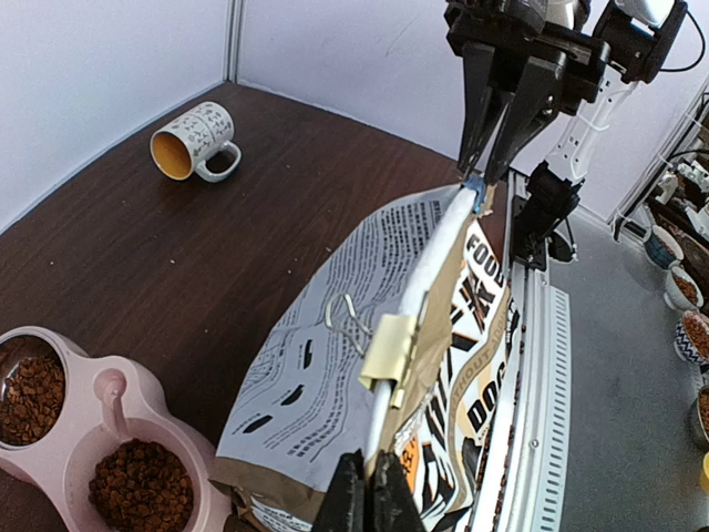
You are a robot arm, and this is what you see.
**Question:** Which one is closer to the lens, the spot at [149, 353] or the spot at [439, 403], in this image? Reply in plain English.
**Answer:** Of the spot at [149, 353] and the spot at [439, 403], nearest the camera position is the spot at [439, 403].

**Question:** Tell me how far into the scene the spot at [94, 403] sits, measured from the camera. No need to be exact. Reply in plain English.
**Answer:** The depth at the spot at [94, 403] is 25 cm.

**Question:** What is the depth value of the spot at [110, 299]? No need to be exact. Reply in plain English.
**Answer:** Relative to the camera, the spot at [110, 299] sits at a depth of 37 cm.

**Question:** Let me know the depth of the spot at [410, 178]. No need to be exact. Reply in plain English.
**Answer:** The spot at [410, 178] has a depth from the camera of 66 cm.

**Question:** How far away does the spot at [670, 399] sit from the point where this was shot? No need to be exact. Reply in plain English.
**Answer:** Along the camera's viewing axis, the spot at [670, 399] is 45 cm out.

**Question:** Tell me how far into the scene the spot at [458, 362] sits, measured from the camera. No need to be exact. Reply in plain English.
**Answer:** The spot at [458, 362] is at a depth of 22 cm.

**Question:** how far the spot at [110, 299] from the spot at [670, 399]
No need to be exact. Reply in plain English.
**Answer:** The distance from the spot at [110, 299] to the spot at [670, 399] is 83 cm.

